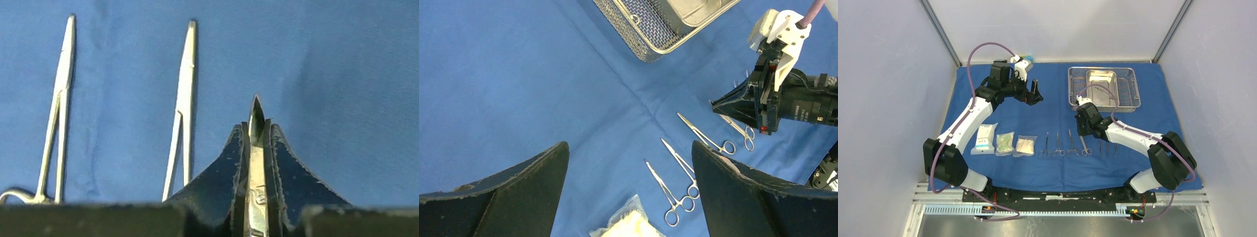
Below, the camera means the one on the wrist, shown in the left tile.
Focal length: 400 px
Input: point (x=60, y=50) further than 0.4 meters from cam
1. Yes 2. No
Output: 2. No
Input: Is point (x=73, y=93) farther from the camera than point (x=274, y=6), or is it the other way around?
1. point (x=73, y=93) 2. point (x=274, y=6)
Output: 1. point (x=73, y=93)
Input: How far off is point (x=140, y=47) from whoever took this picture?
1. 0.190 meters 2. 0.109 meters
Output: 1. 0.190 meters
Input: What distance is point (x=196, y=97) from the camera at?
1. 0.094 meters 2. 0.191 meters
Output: 2. 0.191 meters
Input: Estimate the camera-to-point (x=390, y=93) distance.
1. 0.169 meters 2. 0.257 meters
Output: 1. 0.169 meters
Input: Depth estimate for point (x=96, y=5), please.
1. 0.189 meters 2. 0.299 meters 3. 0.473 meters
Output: 1. 0.189 meters
